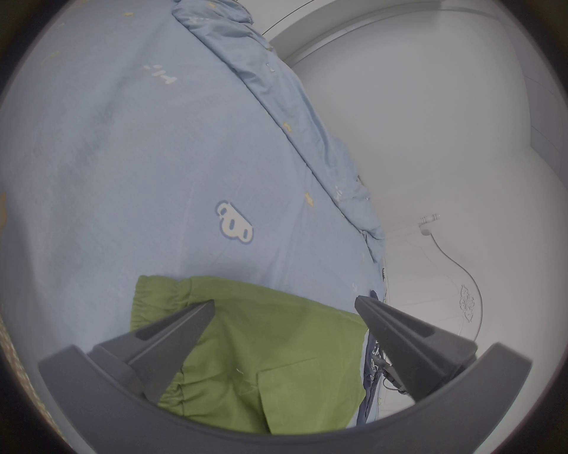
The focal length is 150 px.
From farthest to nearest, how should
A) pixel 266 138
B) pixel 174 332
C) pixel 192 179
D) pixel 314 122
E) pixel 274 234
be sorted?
pixel 314 122 > pixel 266 138 > pixel 274 234 > pixel 192 179 > pixel 174 332

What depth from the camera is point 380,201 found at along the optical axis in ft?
4.796

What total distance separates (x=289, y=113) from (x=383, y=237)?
0.777 meters

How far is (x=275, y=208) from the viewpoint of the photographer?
222 millimetres

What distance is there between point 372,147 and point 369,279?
118.2cm

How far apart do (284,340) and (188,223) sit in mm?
145

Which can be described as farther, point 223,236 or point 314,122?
point 314,122

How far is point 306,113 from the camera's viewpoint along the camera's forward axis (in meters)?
0.354

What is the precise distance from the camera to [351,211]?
0.517m

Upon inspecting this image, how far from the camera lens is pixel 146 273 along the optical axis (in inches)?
3.31

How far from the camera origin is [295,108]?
13.01 inches

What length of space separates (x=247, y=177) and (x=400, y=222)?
4.711 ft

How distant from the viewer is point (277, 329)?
12.8cm

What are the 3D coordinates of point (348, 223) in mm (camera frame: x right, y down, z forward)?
(235, -16, 533)

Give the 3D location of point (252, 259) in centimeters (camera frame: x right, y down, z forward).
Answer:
(-3.5, 3.6, 16.6)

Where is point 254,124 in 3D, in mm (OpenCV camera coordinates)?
(-53, -182, 236)

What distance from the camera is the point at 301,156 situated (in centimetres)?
35.8

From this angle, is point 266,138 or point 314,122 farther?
point 314,122

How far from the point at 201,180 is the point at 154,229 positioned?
0.068 meters

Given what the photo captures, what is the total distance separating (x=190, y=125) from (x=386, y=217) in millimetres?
1571

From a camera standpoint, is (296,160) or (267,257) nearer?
(267,257)

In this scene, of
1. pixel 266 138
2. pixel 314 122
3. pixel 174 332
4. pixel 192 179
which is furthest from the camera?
pixel 314 122

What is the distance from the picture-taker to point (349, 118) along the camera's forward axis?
1043 millimetres
